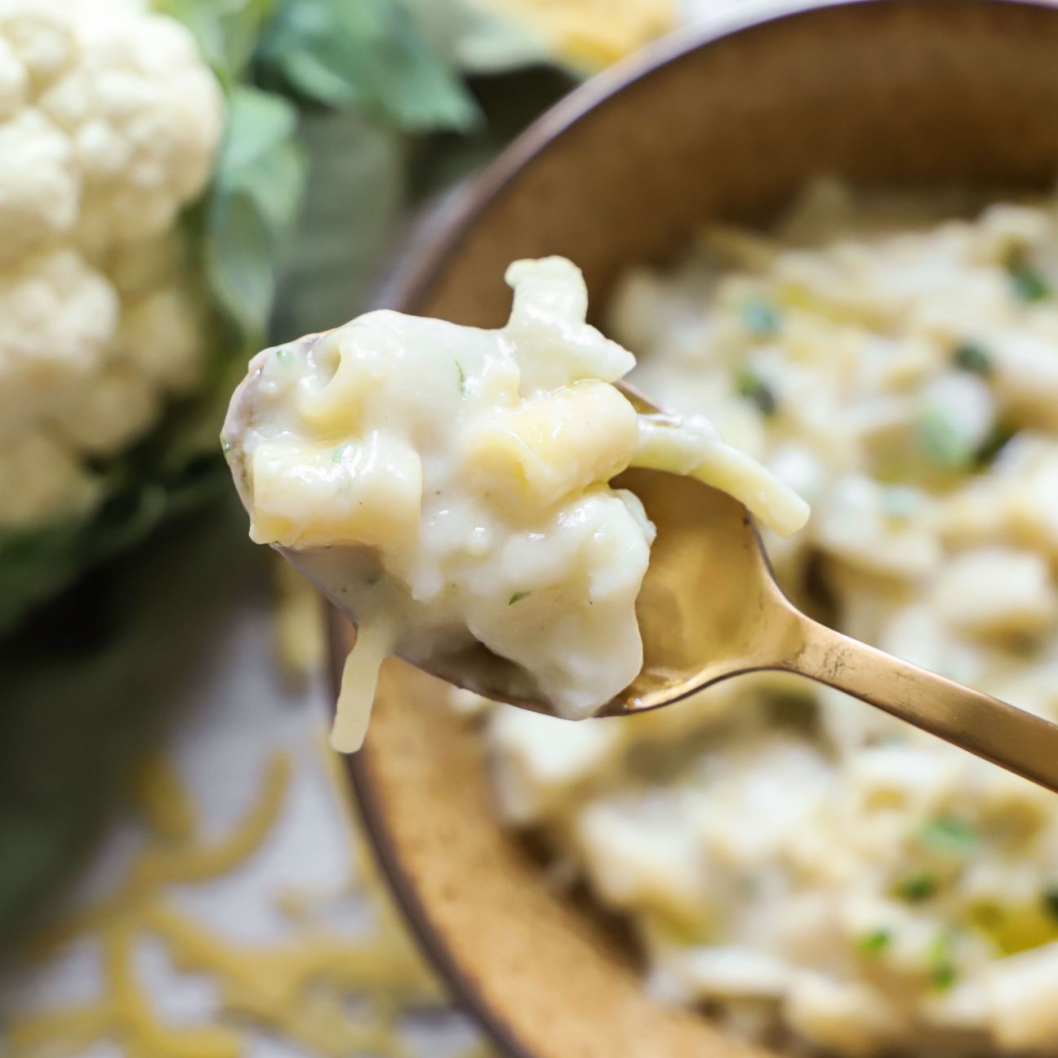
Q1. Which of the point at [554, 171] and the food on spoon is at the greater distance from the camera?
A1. point at [554, 171]

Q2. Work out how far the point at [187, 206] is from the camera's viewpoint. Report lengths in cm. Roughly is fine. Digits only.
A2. 29

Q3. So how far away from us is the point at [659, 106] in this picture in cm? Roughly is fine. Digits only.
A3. 29

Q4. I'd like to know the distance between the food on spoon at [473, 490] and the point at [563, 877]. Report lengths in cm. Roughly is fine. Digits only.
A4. 10

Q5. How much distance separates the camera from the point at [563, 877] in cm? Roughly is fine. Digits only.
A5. 29

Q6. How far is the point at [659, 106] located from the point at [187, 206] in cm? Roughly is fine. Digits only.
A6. 7

